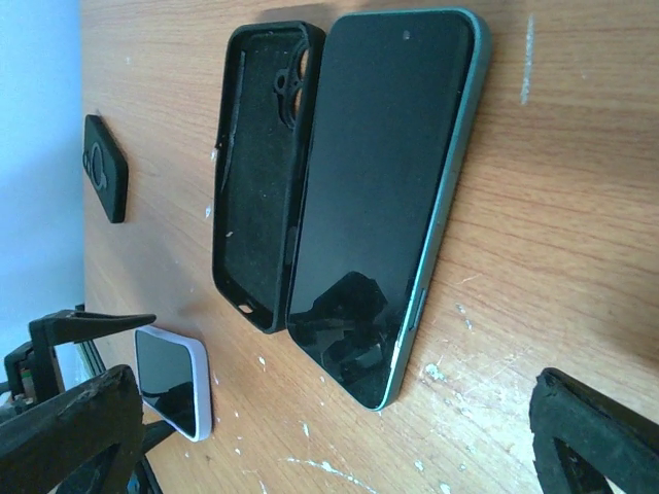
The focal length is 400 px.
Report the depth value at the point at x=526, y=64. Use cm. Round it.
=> 11 cm
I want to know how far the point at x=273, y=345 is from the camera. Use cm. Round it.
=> 23 cm
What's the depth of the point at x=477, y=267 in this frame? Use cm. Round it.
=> 13 cm
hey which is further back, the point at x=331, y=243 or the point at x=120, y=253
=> The point at x=120, y=253
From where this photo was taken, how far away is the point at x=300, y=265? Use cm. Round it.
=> 19 cm
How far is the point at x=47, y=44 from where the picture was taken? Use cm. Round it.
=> 58 cm
